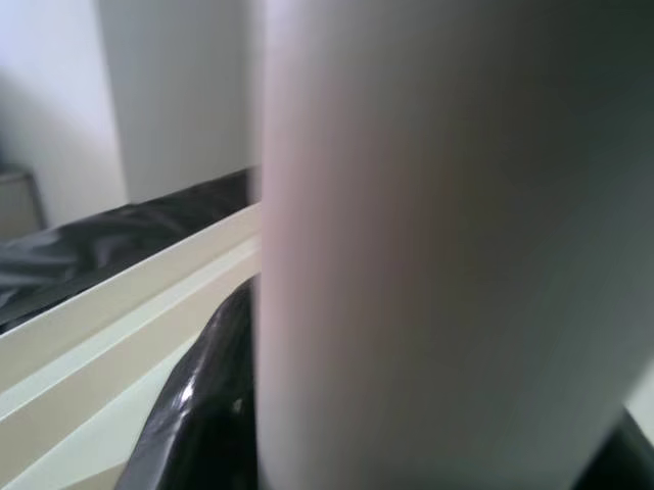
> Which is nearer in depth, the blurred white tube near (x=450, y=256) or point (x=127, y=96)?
blurred white tube near (x=450, y=256)
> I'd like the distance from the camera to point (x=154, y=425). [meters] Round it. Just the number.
0.06
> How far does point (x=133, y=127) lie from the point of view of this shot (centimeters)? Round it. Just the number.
86
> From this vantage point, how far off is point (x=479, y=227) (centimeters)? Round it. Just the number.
5
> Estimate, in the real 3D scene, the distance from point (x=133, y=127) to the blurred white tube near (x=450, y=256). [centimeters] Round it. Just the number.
95
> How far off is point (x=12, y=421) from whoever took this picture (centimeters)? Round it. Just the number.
19
